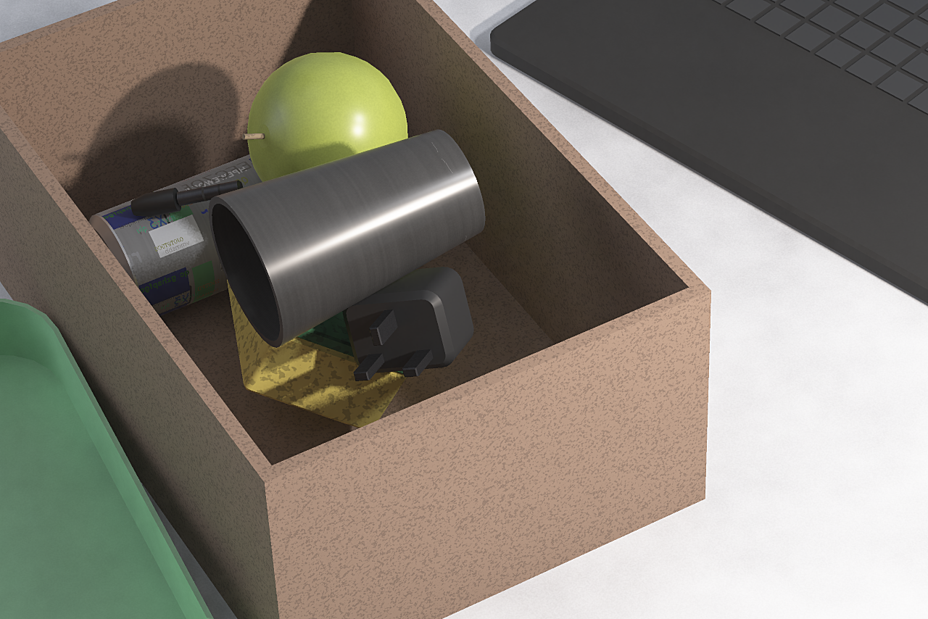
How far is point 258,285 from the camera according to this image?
4.228ft

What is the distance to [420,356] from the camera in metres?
1.272

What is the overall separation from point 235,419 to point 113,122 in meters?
0.272

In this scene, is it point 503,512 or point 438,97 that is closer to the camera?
point 503,512

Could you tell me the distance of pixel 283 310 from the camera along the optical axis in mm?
1235

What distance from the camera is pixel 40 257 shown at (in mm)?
1346

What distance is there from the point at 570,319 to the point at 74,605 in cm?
25.1

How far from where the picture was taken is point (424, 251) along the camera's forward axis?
1265 millimetres

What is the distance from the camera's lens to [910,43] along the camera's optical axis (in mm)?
1520

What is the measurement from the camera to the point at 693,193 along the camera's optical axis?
1462 mm

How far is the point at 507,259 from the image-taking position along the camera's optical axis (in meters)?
1.399

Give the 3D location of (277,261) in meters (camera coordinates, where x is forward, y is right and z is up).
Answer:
(1.229, -0.074, 0.019)

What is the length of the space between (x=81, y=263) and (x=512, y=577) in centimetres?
22.1

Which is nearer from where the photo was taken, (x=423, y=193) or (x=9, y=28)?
(x=423, y=193)

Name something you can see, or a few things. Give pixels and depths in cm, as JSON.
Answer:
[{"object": "cup", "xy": [342, 230], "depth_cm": 124.1}]

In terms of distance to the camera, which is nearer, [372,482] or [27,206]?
[372,482]

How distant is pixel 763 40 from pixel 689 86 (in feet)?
0.168

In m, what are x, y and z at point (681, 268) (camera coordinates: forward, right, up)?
(1.246, 0.087, 0.016)
